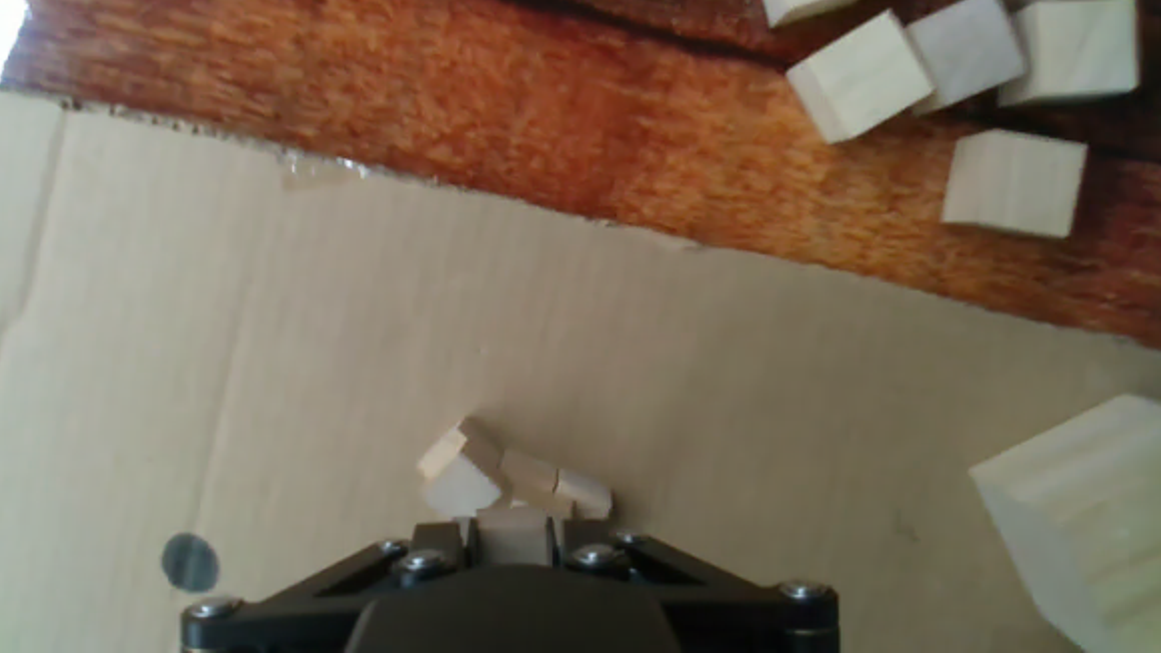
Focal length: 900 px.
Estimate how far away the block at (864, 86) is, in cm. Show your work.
Actual size ~ 3.0 cm
Edge pixels: (838, 40), (884, 120)
Size in pixels = sqrt((884 - 838)**2 + (120 - 40)**2) = 92 px
Depth = focal length * actual size / size in pixels = 900 * 3.0 / 92 = 29.3 cm
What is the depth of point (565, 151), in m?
0.328
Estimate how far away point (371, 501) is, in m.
0.331
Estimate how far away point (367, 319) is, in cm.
32.9
